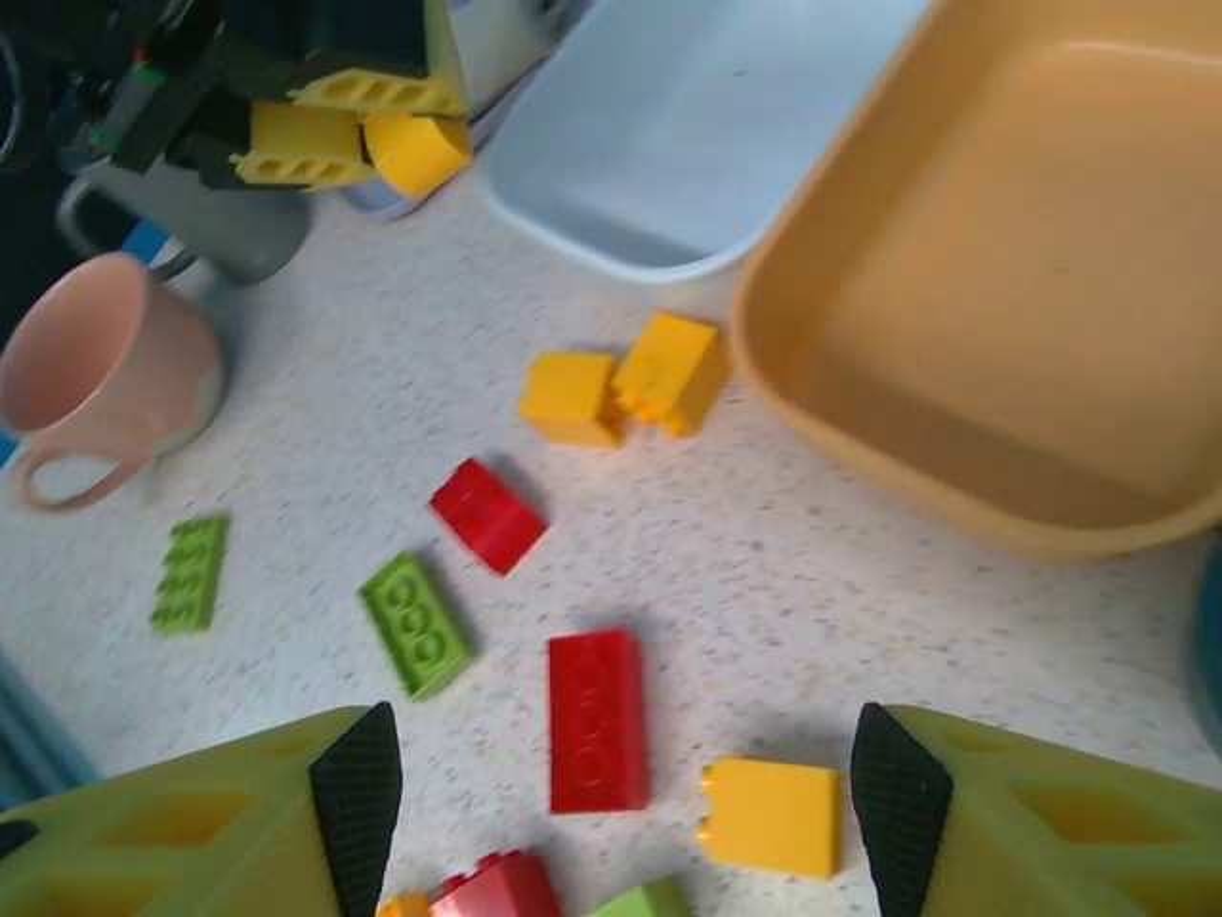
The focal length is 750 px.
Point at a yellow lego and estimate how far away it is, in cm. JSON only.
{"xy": [772, 816], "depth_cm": 23.1}
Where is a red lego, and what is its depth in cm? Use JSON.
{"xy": [596, 719], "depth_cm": 27.4}
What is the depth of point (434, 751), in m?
0.318
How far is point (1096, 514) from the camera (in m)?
0.253
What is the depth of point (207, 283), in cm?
52.1
